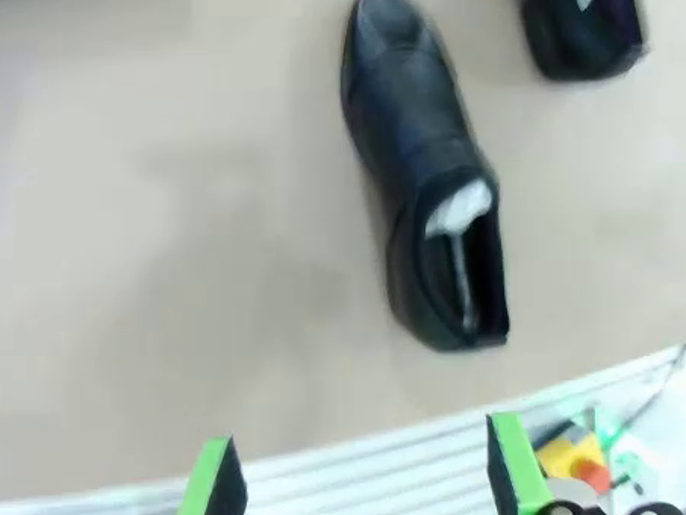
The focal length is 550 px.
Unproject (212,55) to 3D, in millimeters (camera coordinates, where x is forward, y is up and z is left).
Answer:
(370, 145, 93)

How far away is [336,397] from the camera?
423 millimetres

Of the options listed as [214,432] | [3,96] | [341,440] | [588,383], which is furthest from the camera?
[588,383]

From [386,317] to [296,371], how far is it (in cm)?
8.2

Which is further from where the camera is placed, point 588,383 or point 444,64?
point 588,383

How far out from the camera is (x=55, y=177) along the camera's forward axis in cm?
34.8

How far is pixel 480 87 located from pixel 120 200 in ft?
0.96

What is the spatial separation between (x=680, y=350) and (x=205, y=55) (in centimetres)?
73.4

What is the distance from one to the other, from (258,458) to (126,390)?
117 millimetres

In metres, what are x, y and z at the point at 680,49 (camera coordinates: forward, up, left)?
(0.488, 0.232, -0.362)

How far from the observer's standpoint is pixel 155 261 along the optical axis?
37.4 cm

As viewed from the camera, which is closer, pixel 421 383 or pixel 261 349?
pixel 261 349

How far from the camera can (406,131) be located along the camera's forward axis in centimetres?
34.7

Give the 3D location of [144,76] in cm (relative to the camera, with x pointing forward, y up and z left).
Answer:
(35.8, 12.9, 14.0)

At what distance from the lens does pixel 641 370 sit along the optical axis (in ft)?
2.22

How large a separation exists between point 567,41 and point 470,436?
1.495 ft

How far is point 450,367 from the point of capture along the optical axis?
17.64 inches

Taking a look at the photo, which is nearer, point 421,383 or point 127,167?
point 127,167

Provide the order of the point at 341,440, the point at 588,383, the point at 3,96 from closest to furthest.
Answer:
1. the point at 3,96
2. the point at 341,440
3. the point at 588,383

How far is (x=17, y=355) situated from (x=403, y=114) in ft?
1.06

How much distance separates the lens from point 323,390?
16.53 inches

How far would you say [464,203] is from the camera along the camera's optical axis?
339 millimetres

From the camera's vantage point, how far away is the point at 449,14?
0.41 metres
